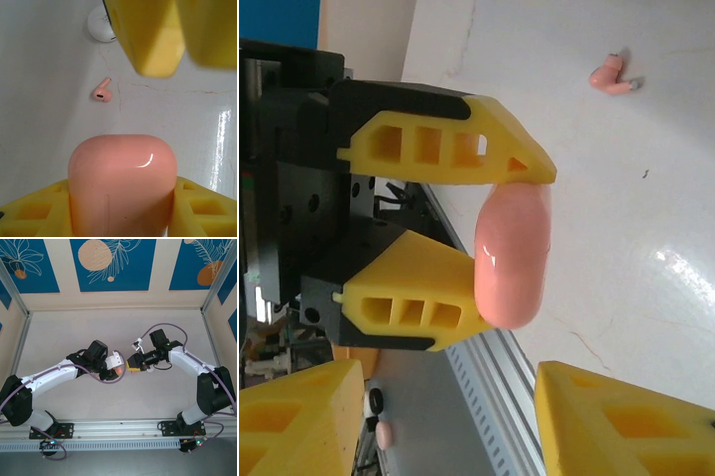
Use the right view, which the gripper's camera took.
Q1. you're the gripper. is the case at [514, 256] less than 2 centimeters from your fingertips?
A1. no

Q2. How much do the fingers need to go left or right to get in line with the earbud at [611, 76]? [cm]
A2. right by 10.2 centimeters

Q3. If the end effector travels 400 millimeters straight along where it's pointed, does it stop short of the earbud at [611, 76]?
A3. no

